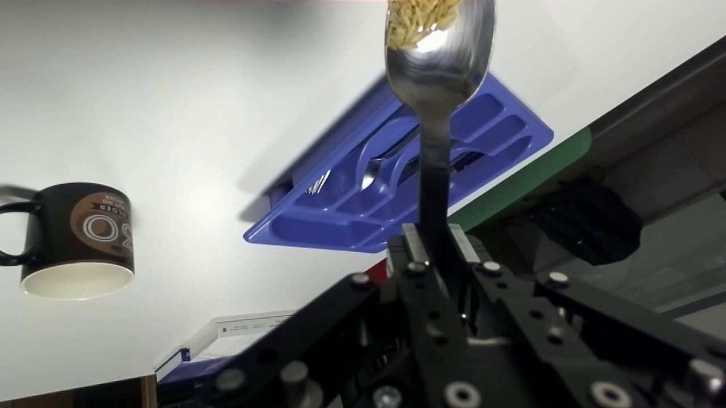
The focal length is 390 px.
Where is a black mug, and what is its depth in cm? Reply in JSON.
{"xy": [79, 226], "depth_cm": 35.9}
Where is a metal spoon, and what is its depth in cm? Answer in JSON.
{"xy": [434, 84], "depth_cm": 15.6}
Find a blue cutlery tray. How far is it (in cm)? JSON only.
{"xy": [323, 233], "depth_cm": 59.1}
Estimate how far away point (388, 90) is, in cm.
37.3
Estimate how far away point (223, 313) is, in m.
0.851
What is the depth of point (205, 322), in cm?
86.6
